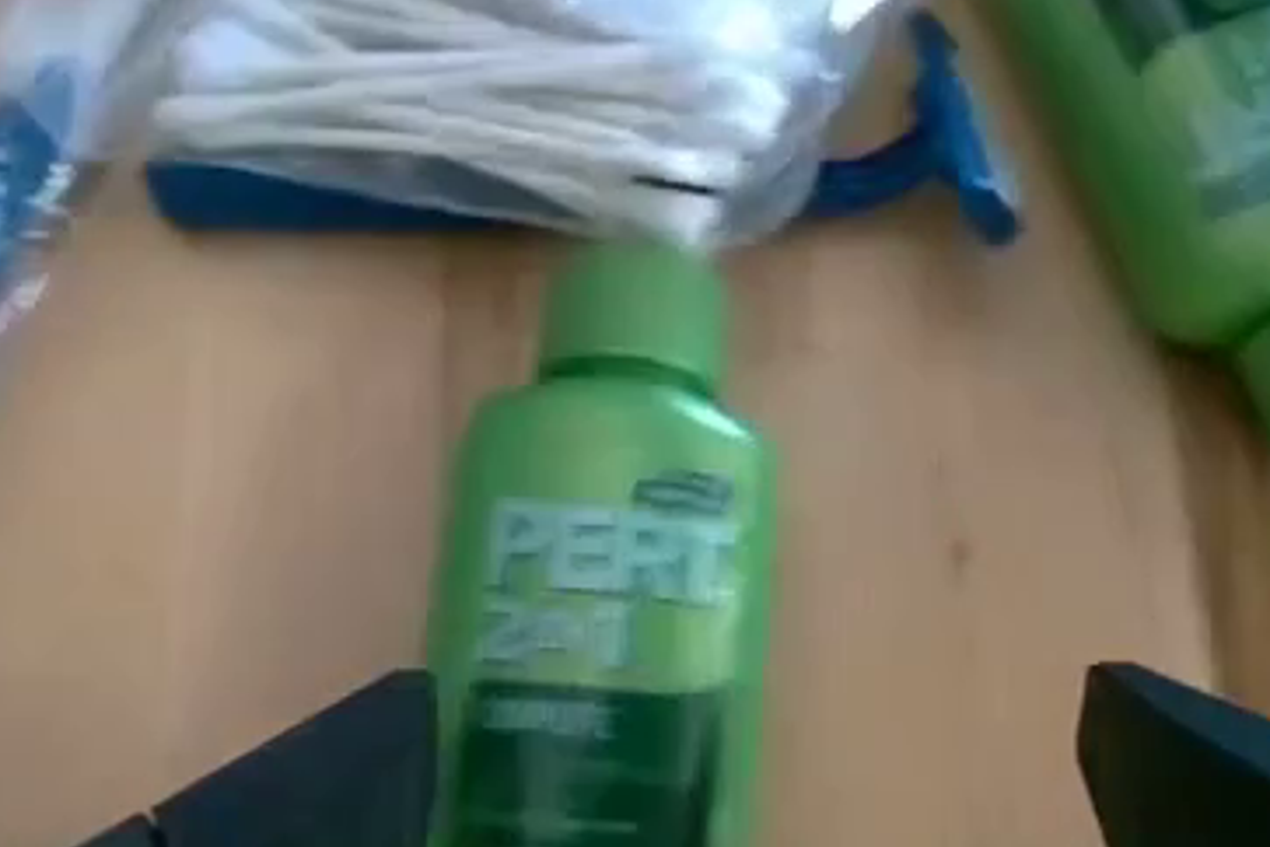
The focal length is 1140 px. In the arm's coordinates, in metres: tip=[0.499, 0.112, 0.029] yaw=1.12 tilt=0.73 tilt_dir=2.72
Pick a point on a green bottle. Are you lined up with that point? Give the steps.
Green bottle: pixel (603, 743)
Where the gripper would land if lowered vertically: (776, 728)
Gap right in the picture: about -0.018 m
Gap up in the picture: about -0.003 m
Picture right, in the arm's axes = (cos(yaw), sin(yaw)) = (cos(1.12), sin(1.12)) = (0.436, 0.900)
Picture up, in the arm's axes = (-sin(yaw), cos(yaw)) = (-0.900, 0.436)
Move = gap right * picture right + gap up * picture up = -0.018 * (0.436, 0.900) + (-0.003) * (-0.900, 0.436) = (-0.005, -0.018) m
Target = tip + move = (0.499, 0.112) + (-0.005, -0.018) = (0.494, 0.094) m
Distance to move = sqrt((-0.005)^2 + (-0.018)^2) = 0.019 m
Lined up (within 0.02 m)? 0.019 < 0.02, so yes
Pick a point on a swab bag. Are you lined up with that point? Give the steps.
Swab bag: pixel (547, 22)
Where the gripper would land if lowered vertically: (776, 728)
Gap right in the picture: about -0.028 m
Gap up in the picture: about 0.087 m
Picture right, in the arm's axes = (cos(yaw), sin(yaw)) = (cos(1.12), sin(1.12)) = (0.436, 0.900)
Picture up, in the arm's axes = (-sin(yaw), cos(yaw)) = (-0.900, 0.436)
Move = gap right * picture right + gap up * picture up = -0.028 * (0.436, 0.900) + 0.087 * (-0.900, 0.436) = (-0.091, 0.013) m
Target = tip + move = (0.499, 0.112) + (-0.091, 0.013) = (0.408, 0.125) m
Distance to move = sqrt((-0.091)^2 + 0.013^2) = 0.092 m
Lined up (within 0.02 m)? 0.092 >= 0.02, so no
